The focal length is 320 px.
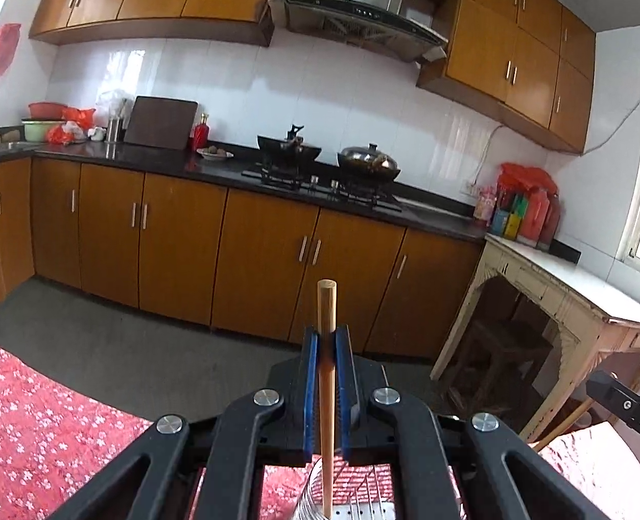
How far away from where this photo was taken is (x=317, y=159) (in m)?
1.69

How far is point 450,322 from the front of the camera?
1494 mm

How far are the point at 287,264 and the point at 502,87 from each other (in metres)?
1.42

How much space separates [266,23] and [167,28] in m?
0.56

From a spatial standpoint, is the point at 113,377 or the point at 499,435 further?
the point at 113,377

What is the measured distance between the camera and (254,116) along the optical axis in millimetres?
1596

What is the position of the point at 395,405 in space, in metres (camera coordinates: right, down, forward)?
(0.019, 0.037, 0.073)

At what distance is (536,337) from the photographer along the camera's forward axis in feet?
3.80

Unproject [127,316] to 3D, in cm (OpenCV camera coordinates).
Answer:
(-96.3, 28.4, 135.2)

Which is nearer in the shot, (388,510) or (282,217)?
(388,510)

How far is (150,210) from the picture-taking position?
1.18 metres

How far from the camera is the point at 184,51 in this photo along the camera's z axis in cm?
142.0

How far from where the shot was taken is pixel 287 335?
4.795ft

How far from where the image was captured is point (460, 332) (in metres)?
1.39

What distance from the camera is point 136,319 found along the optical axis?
1.35 metres

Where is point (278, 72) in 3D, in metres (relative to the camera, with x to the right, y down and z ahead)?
(-0.237, -1.037, 1.514)

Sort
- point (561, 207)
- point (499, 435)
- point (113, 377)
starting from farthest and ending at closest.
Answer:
point (561, 207), point (113, 377), point (499, 435)

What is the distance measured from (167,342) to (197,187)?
71.0 cm

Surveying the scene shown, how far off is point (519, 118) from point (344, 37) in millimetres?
1077

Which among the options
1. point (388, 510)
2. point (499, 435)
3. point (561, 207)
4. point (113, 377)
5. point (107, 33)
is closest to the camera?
point (499, 435)

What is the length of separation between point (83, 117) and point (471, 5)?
2.27m

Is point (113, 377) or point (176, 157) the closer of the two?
point (113, 377)

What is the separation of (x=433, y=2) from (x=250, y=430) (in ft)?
7.13
